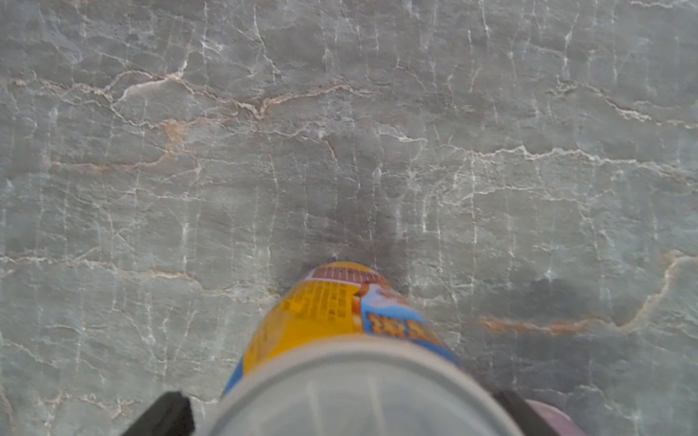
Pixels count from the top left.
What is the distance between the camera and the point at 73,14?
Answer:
Estimated at 19.8 cm.
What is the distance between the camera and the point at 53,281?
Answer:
Estimated at 19.9 cm.
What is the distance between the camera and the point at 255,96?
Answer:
Estimated at 20.2 cm.
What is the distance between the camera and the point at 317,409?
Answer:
Estimated at 6.2 cm.
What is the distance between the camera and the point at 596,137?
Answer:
Estimated at 20.9 cm.
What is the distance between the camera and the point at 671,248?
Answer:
Estimated at 21.0 cm.
